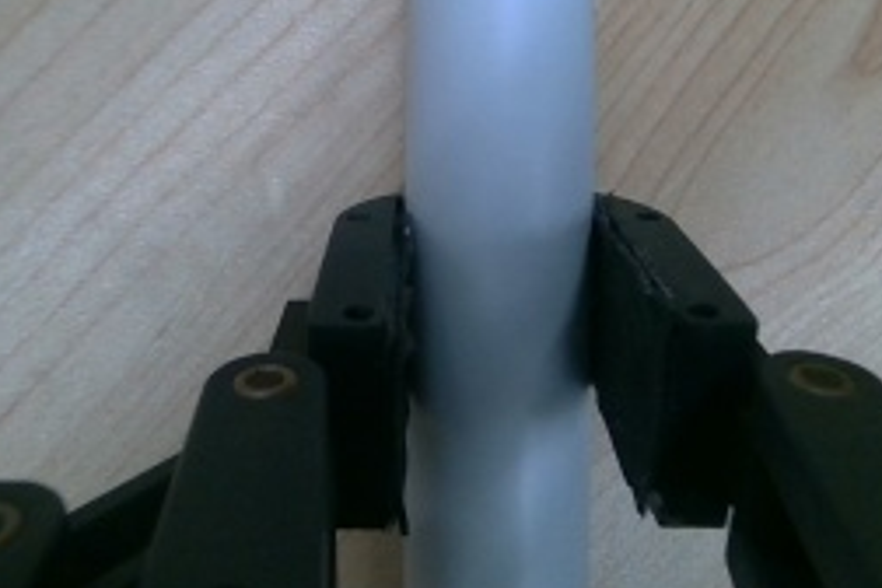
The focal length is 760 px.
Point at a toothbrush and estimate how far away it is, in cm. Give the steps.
Location: (502, 187)
Opposite edges: (414, 217), (586, 217)
Size in pixels = 586 - 414 = 172 px
Physical size ≈ 1.9 cm
Depth = focal length * physical size / size in pixels = 760 * 1.9 / 172 = 8.4 cm
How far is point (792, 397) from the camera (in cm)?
6.7
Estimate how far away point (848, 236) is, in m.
0.119
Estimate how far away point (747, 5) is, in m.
0.115
